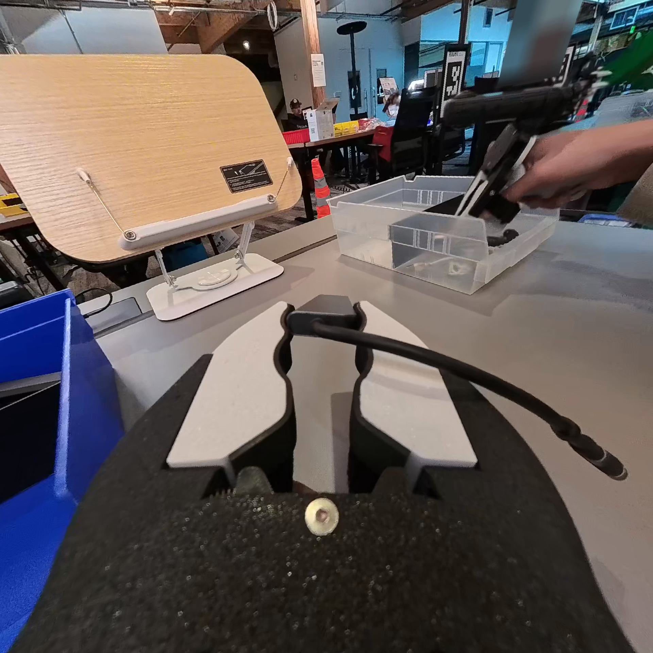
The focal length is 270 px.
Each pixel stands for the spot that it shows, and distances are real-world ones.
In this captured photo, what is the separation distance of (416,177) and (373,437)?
0.609 meters

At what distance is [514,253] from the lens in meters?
0.352

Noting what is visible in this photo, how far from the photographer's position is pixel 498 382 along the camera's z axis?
0.251 ft

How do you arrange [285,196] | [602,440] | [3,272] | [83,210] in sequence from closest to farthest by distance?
[602,440], [83,210], [285,196], [3,272]

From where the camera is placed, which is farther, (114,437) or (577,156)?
(577,156)

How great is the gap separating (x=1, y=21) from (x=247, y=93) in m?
5.959

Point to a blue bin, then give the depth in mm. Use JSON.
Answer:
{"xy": [71, 352], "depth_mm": 197}

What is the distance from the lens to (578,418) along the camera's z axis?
21.0 cm

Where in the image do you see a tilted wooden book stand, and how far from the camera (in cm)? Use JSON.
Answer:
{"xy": [134, 142], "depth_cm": 34.8}

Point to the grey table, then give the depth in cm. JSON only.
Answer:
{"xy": [494, 336], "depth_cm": 29.5}

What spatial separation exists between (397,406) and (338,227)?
472mm

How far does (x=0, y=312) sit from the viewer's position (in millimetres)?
271

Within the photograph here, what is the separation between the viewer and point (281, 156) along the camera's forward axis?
17.30 inches

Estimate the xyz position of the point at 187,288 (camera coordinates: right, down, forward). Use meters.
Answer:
(-0.253, -0.069, 0.498)

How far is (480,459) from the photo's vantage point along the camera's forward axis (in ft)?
0.204

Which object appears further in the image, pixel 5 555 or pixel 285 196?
pixel 285 196

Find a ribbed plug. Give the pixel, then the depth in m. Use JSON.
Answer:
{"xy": [598, 456], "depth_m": 0.092}

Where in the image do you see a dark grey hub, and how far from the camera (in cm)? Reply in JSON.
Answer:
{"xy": [327, 307], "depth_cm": 11.7}

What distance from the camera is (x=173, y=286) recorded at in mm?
495

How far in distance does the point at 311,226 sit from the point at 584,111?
1472mm

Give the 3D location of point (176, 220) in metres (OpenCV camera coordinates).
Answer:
(-0.189, -0.134, 0.345)

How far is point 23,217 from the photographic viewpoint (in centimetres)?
153.2
